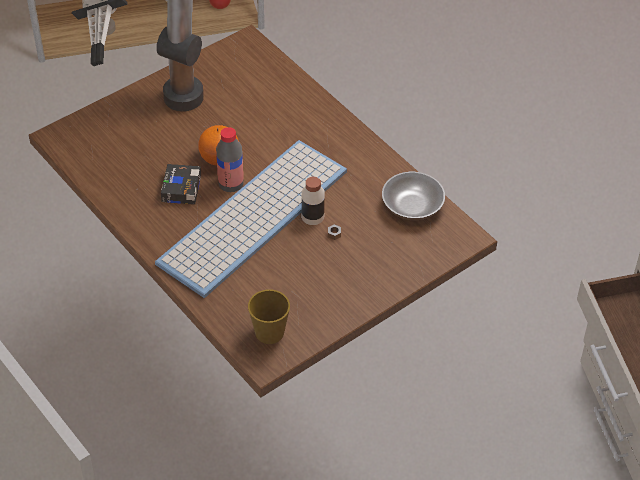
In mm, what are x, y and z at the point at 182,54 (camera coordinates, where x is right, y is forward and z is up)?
(-283, 2925, 382)

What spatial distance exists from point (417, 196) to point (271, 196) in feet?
0.973

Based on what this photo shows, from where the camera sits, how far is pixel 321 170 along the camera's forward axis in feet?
9.558

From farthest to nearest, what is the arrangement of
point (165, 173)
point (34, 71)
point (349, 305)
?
point (34, 71), point (165, 173), point (349, 305)

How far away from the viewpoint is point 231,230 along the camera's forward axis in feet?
9.200

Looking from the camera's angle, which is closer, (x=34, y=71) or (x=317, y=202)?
(x=317, y=202)

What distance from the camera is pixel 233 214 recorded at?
111.49 inches

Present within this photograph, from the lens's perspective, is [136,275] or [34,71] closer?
[136,275]

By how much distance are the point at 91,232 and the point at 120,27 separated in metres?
0.867

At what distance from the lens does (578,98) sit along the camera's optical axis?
4.403m

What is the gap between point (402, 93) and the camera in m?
4.410

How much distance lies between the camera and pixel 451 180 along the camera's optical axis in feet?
13.677

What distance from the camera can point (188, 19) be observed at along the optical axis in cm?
289.7

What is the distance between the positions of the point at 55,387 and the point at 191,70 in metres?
1.084

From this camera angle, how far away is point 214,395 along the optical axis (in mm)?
3662

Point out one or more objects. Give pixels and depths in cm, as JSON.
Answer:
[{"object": "keyboard", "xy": [247, 219], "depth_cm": 282.3}]

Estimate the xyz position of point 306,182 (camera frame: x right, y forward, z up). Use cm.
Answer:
(-2.6, 277.5, 11.2)

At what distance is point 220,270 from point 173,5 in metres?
0.558
